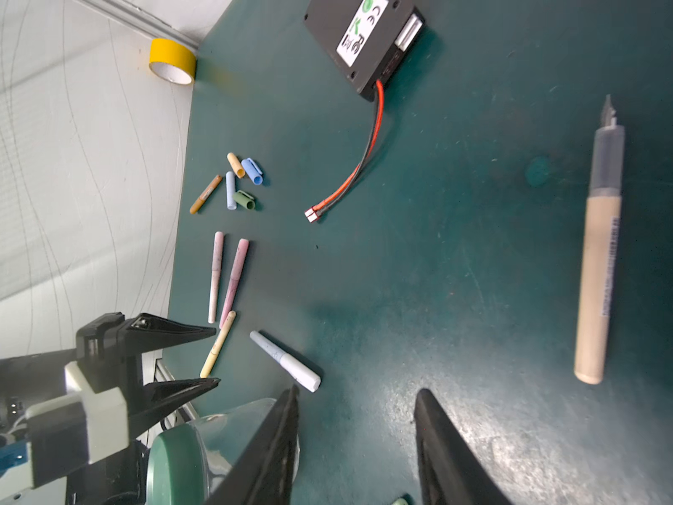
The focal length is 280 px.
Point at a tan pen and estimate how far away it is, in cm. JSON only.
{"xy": [603, 209], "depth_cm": 12.9}
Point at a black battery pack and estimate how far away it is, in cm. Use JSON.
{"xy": [364, 32], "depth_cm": 23.2}
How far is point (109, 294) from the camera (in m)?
0.629
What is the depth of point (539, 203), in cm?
15.7
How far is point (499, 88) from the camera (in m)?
0.178
